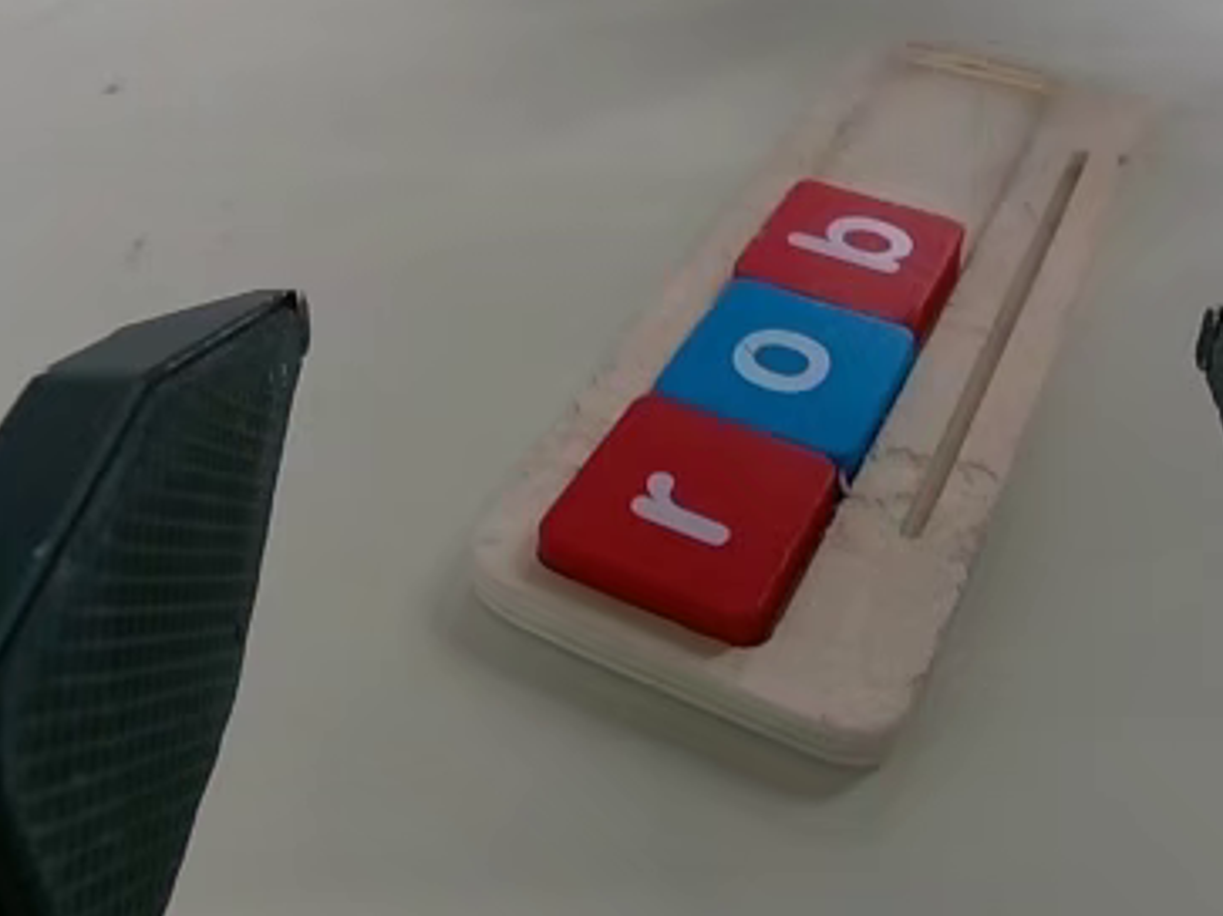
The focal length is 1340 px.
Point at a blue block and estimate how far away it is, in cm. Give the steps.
Pixel: (786, 365)
Opposite edges: (697, 325), (886, 405)
Apparent span = sqrt((886 - 697)^2 + (405 - 325)^2) = 205 px
True span ≈ 3.3 cm
Distance = focal length * true span / apparent span = 1340 * 3.3 / 205 = 21.6 cm
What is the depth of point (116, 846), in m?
0.068
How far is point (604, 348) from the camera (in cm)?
23.2
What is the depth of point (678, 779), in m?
0.163
